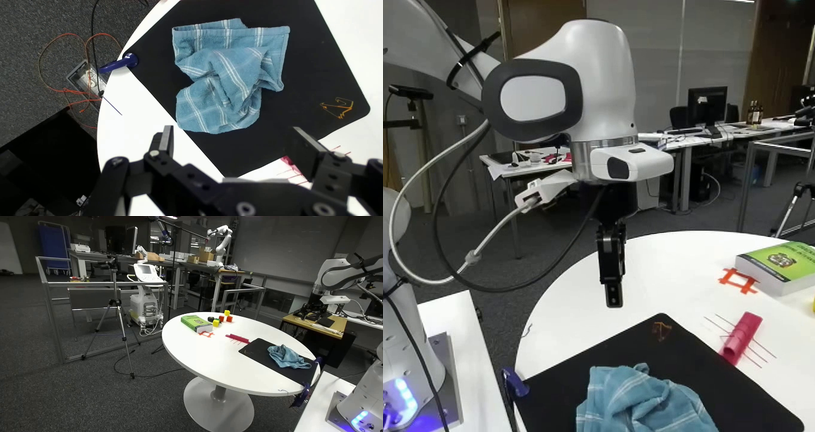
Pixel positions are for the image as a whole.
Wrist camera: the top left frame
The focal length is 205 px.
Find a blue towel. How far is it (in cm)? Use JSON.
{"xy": [227, 78], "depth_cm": 37.1}
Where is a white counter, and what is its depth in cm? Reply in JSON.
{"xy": [140, 119], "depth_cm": 52.2}
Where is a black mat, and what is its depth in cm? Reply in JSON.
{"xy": [311, 69], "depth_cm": 41.7}
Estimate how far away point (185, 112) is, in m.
0.47
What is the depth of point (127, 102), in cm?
50.5
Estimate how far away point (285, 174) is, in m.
0.53
